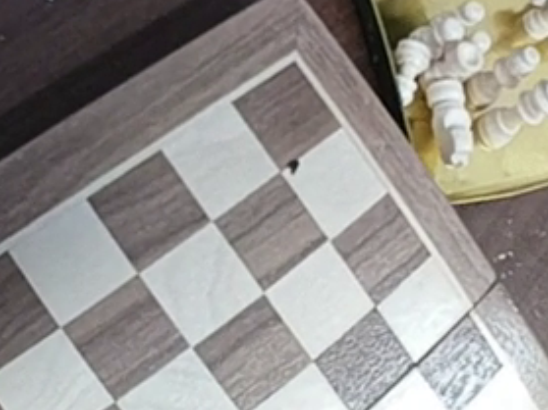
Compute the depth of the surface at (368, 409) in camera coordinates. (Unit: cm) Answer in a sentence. Looking through the camera, the surface at (368, 409) is about 22.9 centimetres away.
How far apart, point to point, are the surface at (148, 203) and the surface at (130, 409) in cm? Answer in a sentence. The surface at (130, 409) lies at a distance from the surface at (148, 203) of about 6.8 centimetres.
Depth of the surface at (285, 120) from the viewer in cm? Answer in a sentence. The camera is separated from the surface at (285, 120) by 23.6 centimetres.
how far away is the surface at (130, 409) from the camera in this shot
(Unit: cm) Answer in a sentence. In this image, the depth of the surface at (130, 409) is roughly 20.3 centimetres.
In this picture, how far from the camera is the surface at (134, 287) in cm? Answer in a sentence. The depth at the surface at (134, 287) is 20.9 centimetres.
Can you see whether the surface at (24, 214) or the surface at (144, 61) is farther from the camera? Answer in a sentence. Seen from the camera, of the surface at (24, 214) and the surface at (144, 61) the further one is the surface at (144, 61).
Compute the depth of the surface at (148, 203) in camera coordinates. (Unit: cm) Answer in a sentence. From where the picture was taken, the surface at (148, 203) is about 21.5 centimetres away.
